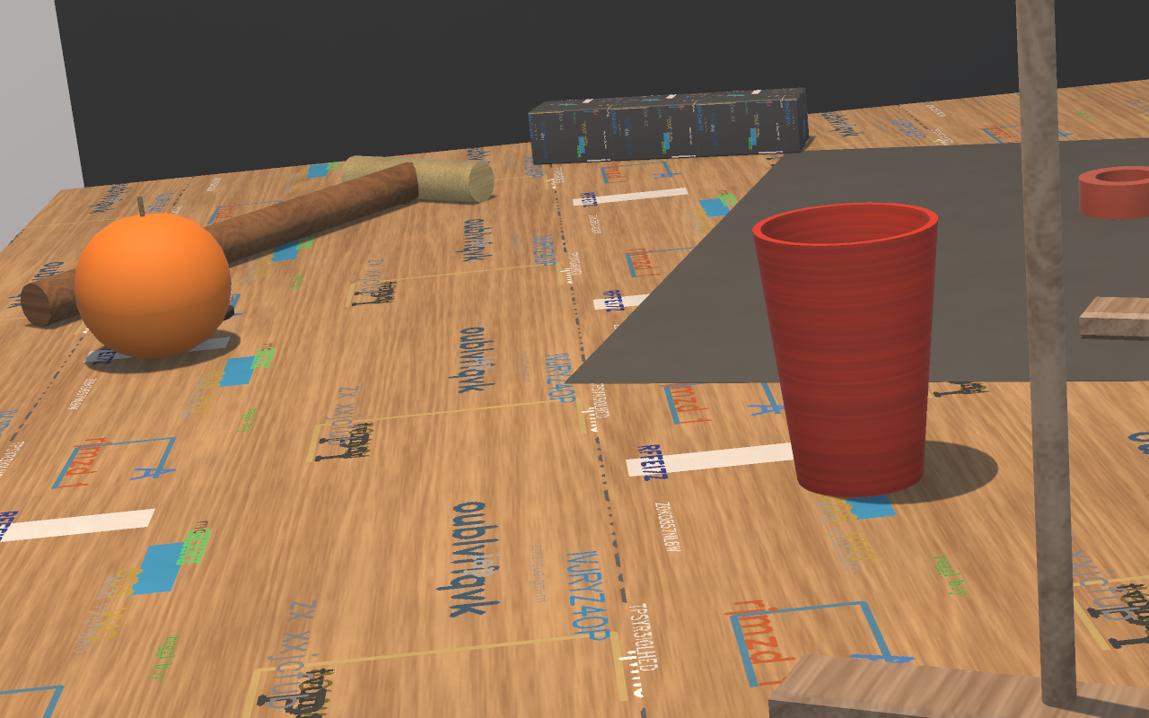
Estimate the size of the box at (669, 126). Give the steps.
Actual size ≈ 19.2 cm
Edge pixels: (531, 134), (807, 119)
Apparent size = sqrt((807 - 531)^2 + (134 - 119)^2) = 276 px
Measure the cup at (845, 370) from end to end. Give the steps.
Actual size ≈ 11.3 cm
Edge pixels: (845, 204), (845, 496)
Apparent size = 496 - 204 = 292 px
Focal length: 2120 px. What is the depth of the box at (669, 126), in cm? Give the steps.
Distance from the camera = focal length * actual size / apparent size = 2120 * 19.2 / 276 = 147.5 cm
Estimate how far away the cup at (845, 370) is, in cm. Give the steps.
Distance from the camera = focal length * actual size / apparent size = 2120 * 11.3 / 292 = 82.0 cm
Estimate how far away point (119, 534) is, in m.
0.825
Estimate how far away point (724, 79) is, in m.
1.706
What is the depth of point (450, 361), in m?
1.019
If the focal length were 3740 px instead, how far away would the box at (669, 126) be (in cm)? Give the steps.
Distance from the camera = focal length * actual size / apparent size = 3740 * 19.2 / 276 = 260.2 cm
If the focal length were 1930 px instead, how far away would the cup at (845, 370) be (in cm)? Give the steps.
Distance from the camera = focal length * actual size / apparent size = 1930 * 11.3 / 292 = 74.7 cm
